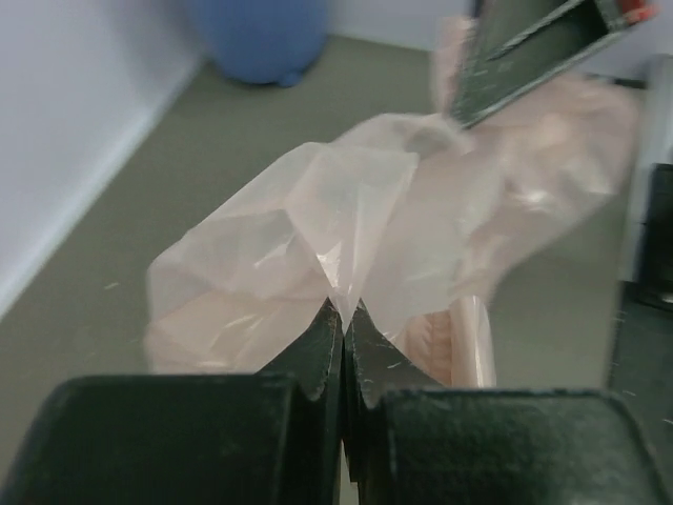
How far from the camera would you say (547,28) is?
190 mm

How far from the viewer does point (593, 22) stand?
185 mm

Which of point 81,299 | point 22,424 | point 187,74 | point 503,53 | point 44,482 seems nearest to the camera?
point 44,482

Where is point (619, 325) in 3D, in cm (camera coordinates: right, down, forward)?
(30.0, 7.8, 43.9)

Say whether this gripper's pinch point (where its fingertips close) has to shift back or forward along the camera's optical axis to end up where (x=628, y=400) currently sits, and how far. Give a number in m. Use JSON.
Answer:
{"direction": "forward", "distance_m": 0.254}

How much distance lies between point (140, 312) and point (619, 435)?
0.561 metres

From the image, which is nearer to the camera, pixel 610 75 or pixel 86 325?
pixel 86 325

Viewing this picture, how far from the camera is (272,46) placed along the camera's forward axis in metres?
0.601

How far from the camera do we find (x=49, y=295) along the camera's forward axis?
547 mm

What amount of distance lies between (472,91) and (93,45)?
603 mm

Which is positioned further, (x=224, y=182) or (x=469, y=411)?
(x=224, y=182)

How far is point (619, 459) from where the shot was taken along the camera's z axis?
0.030m

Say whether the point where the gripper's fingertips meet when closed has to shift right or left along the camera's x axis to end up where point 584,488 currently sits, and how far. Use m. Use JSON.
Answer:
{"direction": "right", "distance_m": 0.016}

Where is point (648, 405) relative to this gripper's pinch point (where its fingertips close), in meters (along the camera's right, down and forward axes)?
(0.300, 0.130, 0.250)

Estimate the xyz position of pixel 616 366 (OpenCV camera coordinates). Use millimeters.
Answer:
(284, 117, 420)

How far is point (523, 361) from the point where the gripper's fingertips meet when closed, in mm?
358

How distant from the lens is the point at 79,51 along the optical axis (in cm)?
56.2

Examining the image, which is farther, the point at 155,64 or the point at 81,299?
the point at 155,64

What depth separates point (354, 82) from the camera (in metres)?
0.661

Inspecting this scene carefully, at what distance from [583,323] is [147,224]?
0.568m

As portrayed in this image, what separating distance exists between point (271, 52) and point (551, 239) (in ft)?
1.547

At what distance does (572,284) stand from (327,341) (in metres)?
0.455

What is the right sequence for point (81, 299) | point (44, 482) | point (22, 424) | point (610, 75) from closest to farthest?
point (44, 482)
point (22, 424)
point (81, 299)
point (610, 75)

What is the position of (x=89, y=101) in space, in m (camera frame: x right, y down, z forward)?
(-0.370, -0.223, 0.597)

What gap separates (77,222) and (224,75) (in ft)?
1.117

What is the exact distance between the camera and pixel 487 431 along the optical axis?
0.031 metres

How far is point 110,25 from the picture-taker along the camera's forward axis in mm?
592
